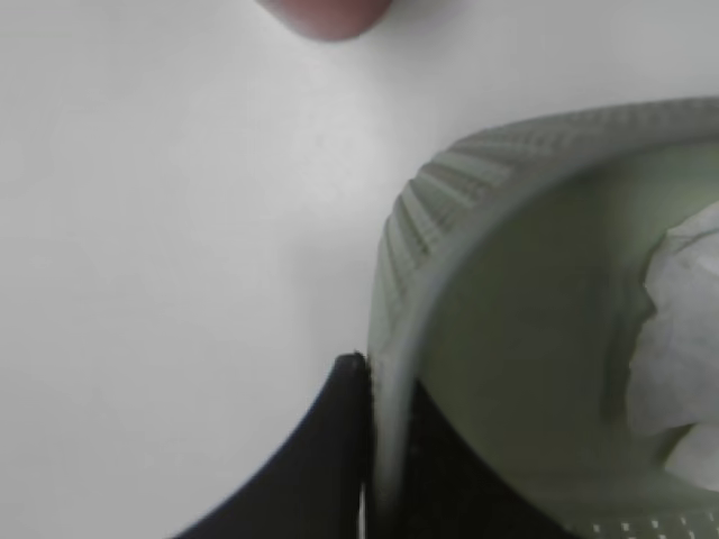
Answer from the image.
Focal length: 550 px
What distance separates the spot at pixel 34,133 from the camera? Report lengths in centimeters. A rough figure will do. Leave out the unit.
21
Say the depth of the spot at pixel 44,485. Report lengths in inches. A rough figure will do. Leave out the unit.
10
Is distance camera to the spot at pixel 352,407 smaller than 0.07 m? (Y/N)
N
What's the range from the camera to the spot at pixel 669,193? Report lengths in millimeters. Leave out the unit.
176
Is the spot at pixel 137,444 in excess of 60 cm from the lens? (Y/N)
N
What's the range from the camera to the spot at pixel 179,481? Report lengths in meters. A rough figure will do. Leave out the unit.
0.25
